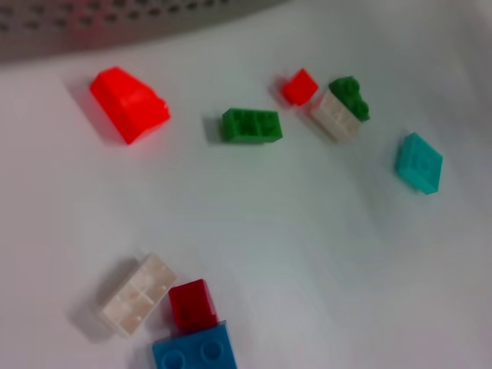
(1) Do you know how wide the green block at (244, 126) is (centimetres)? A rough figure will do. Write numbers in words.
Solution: Two centimetres
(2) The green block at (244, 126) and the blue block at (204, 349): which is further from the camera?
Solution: The green block
